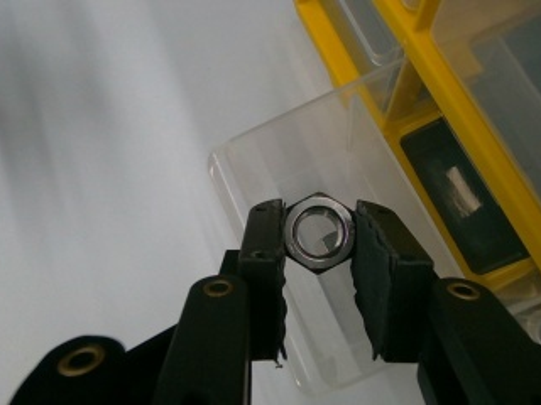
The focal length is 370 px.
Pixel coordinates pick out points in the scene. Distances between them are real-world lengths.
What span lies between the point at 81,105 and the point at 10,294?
6.33 inches

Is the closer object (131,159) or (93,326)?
(93,326)

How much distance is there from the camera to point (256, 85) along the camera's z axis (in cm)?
29.7

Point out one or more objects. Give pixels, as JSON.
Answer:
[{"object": "hex nut", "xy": [318, 232]}, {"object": "clear drawer", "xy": [279, 178]}]

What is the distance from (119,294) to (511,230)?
0.27m

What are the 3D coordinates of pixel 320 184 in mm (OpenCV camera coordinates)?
(37, -13, 268)

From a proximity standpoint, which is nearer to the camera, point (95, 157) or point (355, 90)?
point (355, 90)

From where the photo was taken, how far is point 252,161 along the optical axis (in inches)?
7.57

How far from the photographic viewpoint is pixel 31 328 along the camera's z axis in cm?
27.5

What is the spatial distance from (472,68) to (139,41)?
28.3 centimetres

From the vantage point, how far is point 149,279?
0.887ft

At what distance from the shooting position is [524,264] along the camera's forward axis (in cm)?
21.0

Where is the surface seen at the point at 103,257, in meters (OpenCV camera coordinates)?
(-0.125, 0.041, 0.280)

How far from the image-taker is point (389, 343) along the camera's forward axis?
0.08m

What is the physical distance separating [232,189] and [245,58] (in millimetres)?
175

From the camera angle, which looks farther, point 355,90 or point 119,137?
point 119,137

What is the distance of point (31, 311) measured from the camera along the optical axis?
27.8cm

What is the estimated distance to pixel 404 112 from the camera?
0.23 metres
